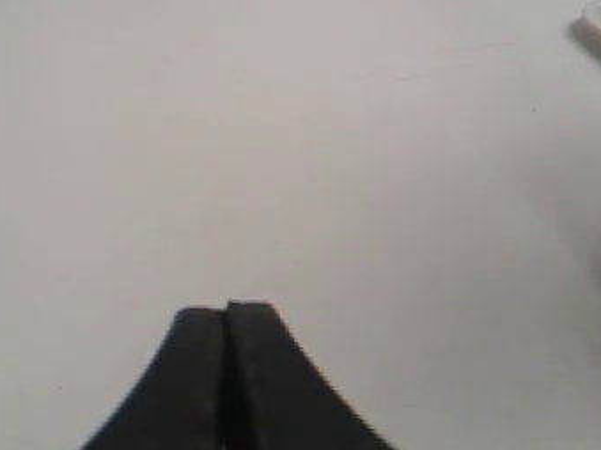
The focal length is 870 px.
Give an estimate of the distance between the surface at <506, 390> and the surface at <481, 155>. roughly 13.6 cm
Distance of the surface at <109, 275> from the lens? Depth: 38.7 cm.
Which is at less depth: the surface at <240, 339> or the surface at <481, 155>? I'd say the surface at <240, 339>.
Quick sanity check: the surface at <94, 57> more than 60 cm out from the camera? No.
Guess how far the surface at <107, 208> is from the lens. 41.6 cm, roughly.
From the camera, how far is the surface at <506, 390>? I'd estimate 33.6 cm.
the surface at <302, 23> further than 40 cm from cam Yes.
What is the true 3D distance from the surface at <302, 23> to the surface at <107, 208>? I get 18.6 cm.
